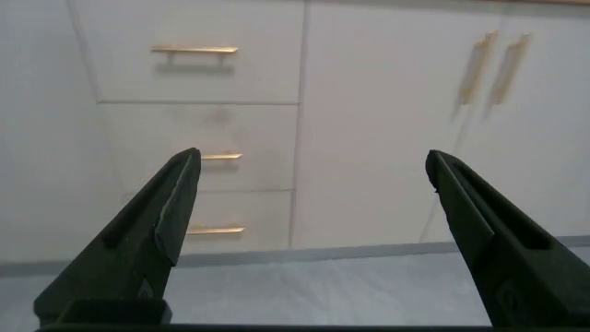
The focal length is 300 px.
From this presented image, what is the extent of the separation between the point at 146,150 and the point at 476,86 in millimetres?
741

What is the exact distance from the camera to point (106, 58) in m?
0.551

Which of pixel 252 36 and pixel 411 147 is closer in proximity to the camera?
pixel 252 36

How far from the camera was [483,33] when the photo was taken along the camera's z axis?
60.3cm

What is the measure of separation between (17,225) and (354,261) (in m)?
0.921

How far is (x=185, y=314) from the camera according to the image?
809mm

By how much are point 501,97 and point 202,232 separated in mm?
796

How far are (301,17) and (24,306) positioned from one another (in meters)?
1.056

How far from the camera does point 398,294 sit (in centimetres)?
88.7

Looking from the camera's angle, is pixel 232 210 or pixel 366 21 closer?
pixel 366 21

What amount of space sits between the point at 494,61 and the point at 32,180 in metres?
1.050

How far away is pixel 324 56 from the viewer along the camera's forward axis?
59.4cm

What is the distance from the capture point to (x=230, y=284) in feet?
2.874

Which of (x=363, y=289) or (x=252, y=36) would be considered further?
(x=363, y=289)

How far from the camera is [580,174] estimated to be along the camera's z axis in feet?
2.774

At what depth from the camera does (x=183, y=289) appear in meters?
0.876

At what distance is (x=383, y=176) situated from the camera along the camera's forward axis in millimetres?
777

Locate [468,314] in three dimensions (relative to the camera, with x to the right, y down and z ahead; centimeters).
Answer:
(51.1, 42.6, 85.4)

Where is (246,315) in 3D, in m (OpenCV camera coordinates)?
(-0.118, 0.400, 0.804)

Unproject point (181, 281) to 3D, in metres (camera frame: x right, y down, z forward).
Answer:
(-0.326, 0.344, 0.898)

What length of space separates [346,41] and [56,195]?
0.733 m
